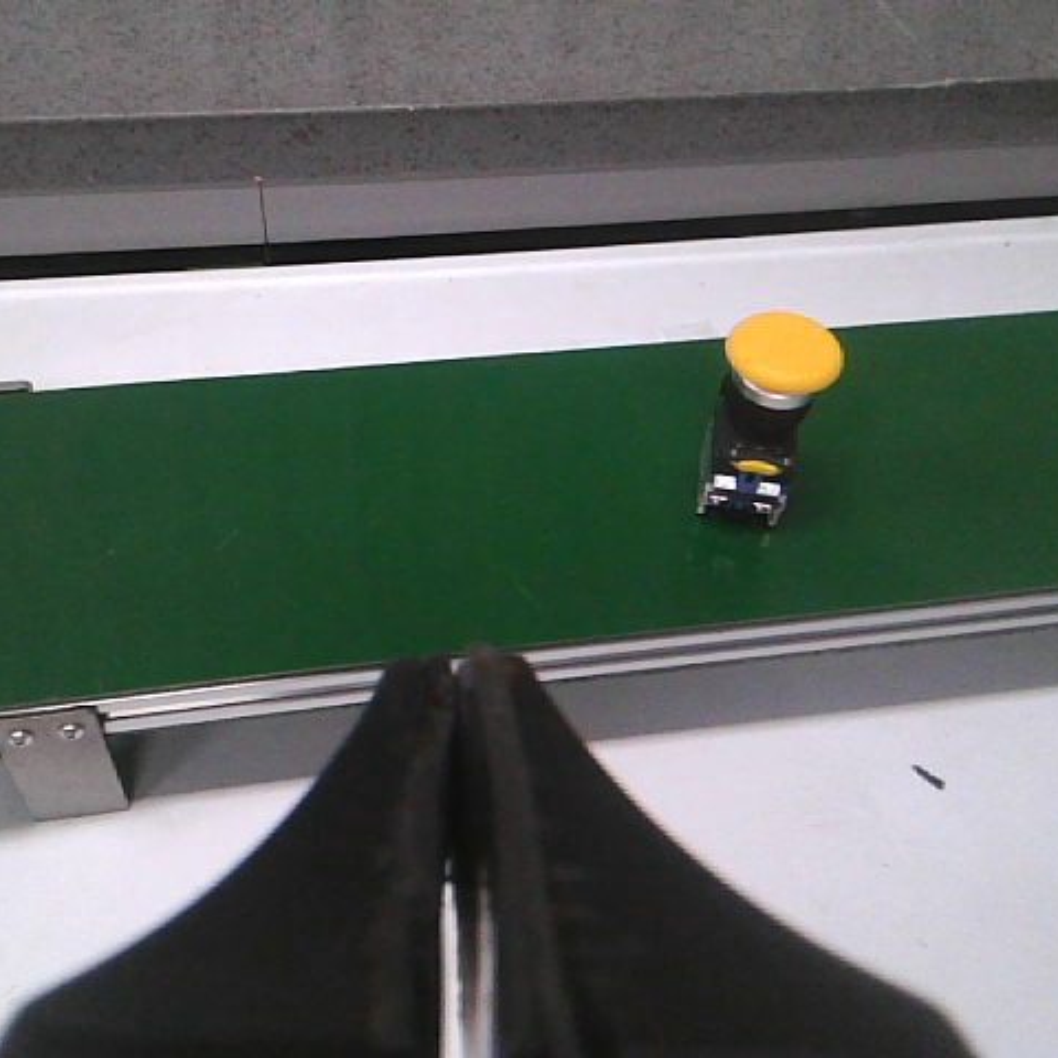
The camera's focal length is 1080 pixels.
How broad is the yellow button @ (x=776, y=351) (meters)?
It measures about 0.037 m.
